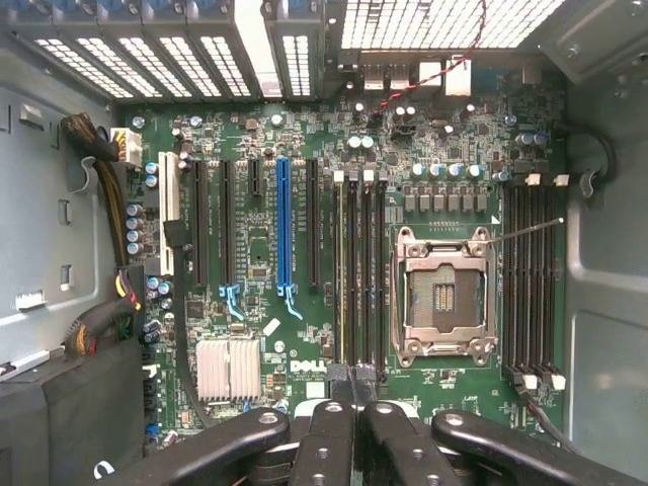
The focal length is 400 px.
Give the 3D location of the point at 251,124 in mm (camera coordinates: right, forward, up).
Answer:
(-51, 286, 89)

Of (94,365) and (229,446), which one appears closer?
(229,446)

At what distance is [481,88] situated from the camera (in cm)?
28.7

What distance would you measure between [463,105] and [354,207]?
0.348 ft

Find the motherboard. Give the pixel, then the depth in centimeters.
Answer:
(305, 152), 28.9 centimeters

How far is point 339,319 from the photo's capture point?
291mm

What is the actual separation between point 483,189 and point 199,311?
0.741ft

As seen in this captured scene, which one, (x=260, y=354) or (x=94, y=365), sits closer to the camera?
(x=94, y=365)

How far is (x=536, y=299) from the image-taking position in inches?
11.45

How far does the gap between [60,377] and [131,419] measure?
3.09 inches

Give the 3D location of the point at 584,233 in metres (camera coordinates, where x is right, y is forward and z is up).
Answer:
(0.186, 0.281, 0.010)

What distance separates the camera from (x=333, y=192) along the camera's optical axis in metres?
0.289

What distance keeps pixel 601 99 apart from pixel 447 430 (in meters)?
0.261

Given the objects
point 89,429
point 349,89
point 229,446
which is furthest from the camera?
point 349,89

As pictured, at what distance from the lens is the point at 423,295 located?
290 millimetres

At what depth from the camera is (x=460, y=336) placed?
0.946 feet

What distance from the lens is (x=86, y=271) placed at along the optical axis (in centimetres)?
25.2

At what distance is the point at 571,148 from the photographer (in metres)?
0.287
